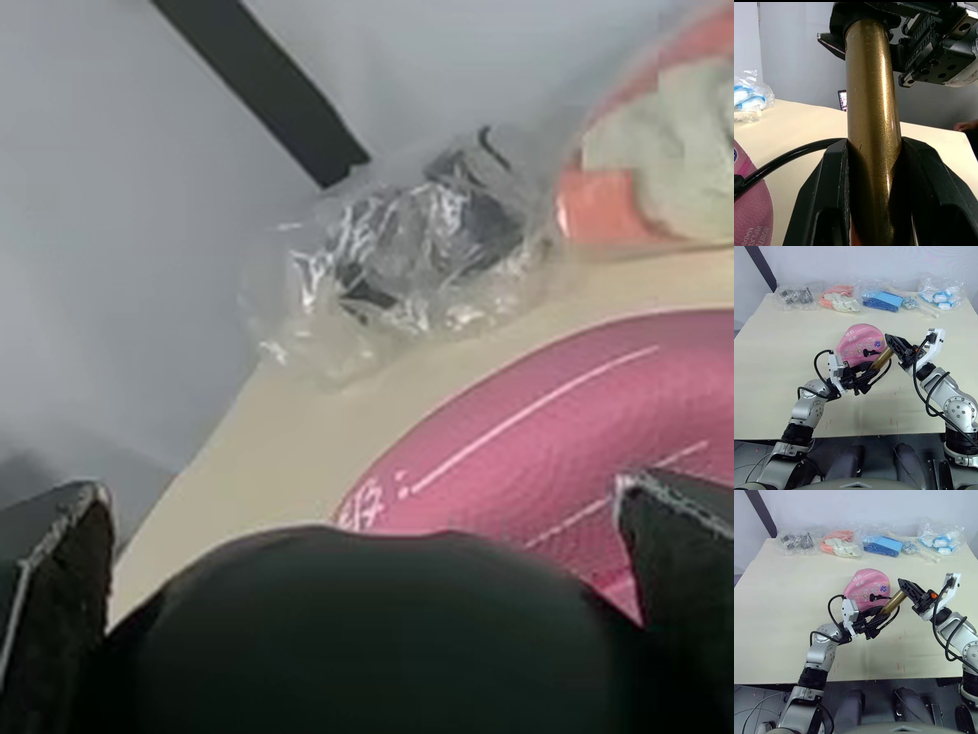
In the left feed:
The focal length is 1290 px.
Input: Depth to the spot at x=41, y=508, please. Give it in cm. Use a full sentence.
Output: The z-distance from the camera to the spot at x=41, y=508 is 8.6 cm.
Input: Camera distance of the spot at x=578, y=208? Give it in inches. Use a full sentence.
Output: The camera sees the spot at x=578, y=208 at a depth of 24.2 in.
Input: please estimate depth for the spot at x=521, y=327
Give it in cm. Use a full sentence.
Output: The spot at x=521, y=327 has a depth from the camera of 65.3 cm.
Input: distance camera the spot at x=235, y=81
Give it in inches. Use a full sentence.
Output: The distance between the lens and the spot at x=235, y=81 is 41.9 in.
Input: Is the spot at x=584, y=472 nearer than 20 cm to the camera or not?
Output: Nope
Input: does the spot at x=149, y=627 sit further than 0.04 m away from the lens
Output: Yep
